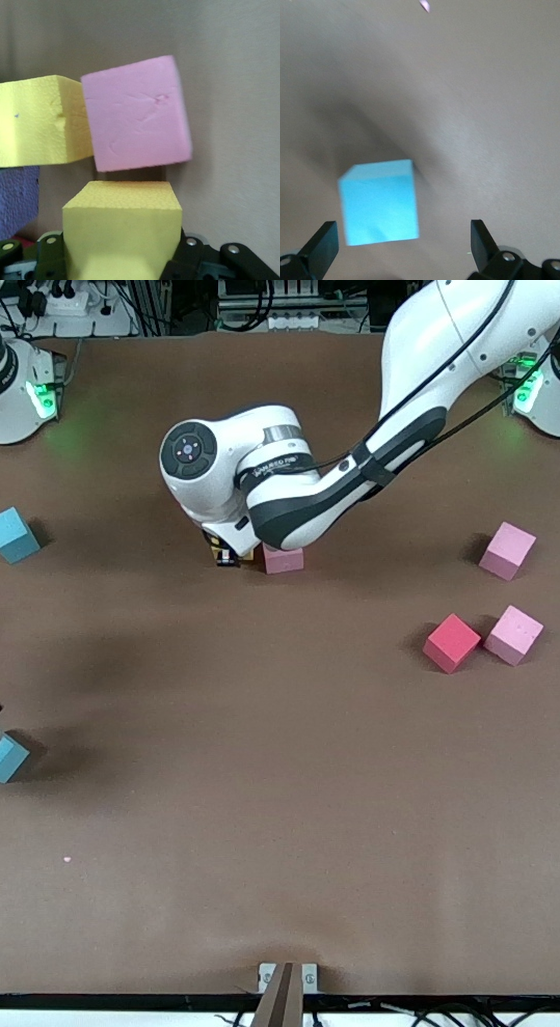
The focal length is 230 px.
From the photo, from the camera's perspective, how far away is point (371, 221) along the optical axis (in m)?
0.190

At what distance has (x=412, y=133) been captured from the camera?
243 mm

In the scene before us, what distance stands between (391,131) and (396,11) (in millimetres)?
123

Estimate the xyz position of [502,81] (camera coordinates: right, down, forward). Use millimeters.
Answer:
(88, -62, 240)

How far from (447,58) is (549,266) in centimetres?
20.0

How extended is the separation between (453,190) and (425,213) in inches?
1.61

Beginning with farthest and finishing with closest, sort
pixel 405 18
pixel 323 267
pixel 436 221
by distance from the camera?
pixel 436 221
pixel 405 18
pixel 323 267

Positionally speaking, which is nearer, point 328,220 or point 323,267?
point 323,267

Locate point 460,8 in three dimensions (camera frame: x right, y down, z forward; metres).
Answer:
(0.042, -0.135, 0.231)

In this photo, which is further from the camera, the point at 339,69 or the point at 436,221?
the point at 436,221

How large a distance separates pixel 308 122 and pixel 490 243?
20.9 centimetres

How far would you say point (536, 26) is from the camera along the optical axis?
236 mm

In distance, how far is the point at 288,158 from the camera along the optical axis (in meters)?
0.241

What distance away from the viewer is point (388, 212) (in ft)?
0.623

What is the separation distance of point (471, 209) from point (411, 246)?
0.080 meters

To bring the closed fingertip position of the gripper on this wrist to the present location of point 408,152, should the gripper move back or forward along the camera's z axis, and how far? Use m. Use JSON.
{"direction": "forward", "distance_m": 0.081}

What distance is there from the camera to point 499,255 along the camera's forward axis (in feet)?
0.347

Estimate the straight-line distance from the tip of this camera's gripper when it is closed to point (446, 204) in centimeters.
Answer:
9.8

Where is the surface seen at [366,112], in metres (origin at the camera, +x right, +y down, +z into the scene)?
(-0.057, -0.029, 0.239)

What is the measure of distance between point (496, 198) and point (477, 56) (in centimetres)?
15.7

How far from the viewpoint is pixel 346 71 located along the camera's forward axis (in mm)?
234

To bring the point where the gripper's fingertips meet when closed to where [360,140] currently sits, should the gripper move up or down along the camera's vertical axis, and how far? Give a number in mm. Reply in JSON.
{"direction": "up", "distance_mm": 60}

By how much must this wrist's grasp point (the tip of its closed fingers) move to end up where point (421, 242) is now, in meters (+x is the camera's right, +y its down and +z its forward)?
(0.013, 0.056, 0.092)

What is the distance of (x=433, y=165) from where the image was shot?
0.247 m

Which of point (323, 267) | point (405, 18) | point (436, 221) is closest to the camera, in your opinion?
point (323, 267)

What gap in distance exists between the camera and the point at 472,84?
0.240m

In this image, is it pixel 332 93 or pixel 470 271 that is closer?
pixel 332 93
